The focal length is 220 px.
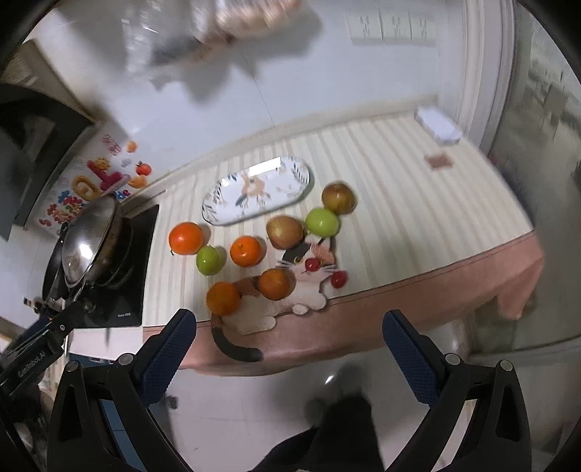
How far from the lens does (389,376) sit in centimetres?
86.9

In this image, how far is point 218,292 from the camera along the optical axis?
0.387 metres

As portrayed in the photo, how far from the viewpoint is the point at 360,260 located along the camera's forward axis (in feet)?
1.292

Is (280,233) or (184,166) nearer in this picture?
(280,233)

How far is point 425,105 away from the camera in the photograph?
1.691ft

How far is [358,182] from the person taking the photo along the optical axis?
0.475 metres

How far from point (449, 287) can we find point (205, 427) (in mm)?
1421

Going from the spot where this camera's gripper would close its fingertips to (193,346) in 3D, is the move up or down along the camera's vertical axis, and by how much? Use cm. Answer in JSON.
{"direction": "down", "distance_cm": 17.1}

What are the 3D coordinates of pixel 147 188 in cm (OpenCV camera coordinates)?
(-49.9, -20.4, 66.4)

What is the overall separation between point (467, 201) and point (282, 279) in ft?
1.430

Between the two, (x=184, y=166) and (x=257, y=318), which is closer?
(x=257, y=318)

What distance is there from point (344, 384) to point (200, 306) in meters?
0.851

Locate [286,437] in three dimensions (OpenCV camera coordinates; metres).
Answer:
(-0.011, 0.982, 0.841)

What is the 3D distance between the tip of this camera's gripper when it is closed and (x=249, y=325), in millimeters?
295

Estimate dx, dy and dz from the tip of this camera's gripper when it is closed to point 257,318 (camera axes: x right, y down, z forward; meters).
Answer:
(-0.059, 0.096, 0.267)

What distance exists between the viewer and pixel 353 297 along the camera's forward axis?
367mm

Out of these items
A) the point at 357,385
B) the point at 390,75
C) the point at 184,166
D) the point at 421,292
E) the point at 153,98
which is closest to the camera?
the point at 421,292

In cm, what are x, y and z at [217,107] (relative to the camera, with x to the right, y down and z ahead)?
(-19.1, -36.9, 49.5)

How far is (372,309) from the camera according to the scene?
347 millimetres

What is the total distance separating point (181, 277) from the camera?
0.488 m

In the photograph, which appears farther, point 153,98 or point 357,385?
point 357,385

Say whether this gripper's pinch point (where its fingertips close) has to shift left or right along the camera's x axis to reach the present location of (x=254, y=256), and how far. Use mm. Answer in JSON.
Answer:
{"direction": "left", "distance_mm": 67}

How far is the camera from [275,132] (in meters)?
0.589

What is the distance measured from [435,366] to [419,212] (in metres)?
0.414

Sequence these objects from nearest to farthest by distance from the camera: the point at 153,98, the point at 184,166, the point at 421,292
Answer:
the point at 421,292
the point at 153,98
the point at 184,166

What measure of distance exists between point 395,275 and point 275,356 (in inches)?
9.95

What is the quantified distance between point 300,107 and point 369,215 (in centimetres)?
36.3
